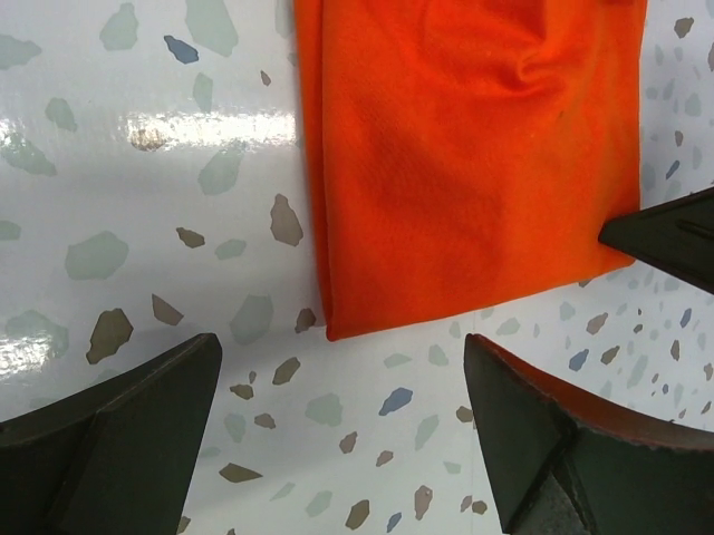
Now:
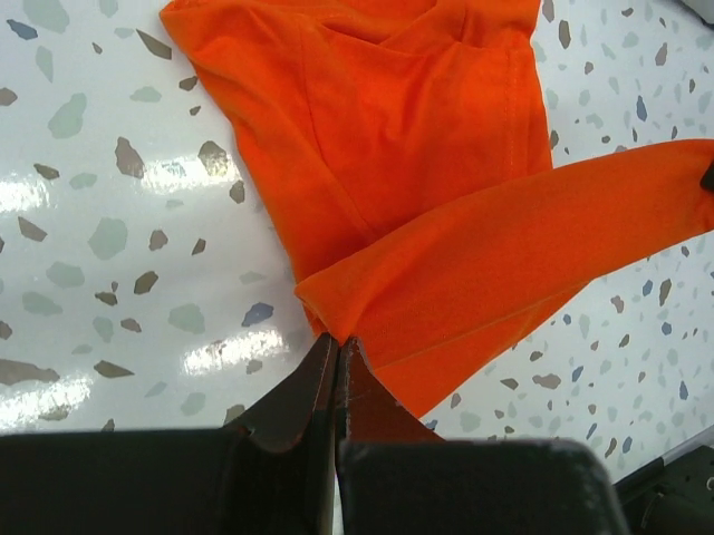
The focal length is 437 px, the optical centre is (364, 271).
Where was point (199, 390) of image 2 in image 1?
[327, 488]
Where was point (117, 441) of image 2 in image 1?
on the gripper
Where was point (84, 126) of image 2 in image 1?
[239, 179]
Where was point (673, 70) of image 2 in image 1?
out of view
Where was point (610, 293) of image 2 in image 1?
[702, 359]
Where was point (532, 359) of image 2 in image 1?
hidden
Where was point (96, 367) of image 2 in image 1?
[223, 471]
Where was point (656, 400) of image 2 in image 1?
out of view
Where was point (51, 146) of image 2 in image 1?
[199, 205]
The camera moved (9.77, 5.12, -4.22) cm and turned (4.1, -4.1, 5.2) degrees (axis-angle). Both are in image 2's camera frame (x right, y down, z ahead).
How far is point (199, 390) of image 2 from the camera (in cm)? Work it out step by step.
Match in image 1: (327, 488)
Lens distortion: small
With the camera's turn undone = (327, 488) rotated by (-4.1, 4.1, -5.2) degrees = (379, 529)
Shift in x = 379 - 199 = 180 px
Pixels from centre = 379 - 364 = 15 px
Depth = (focal length × move right - pixels from centre × move ahead) / shift = (437 × 9.77 - 15 × (-4.22)) / 180 = (4269.49 - (-63.3)) / 180 = 4332.79 / 180 = 24.1 cm
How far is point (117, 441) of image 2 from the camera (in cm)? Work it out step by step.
Match in image 1: it moves with the camera, so can't triangulate
Depth ≈ 3.3 cm
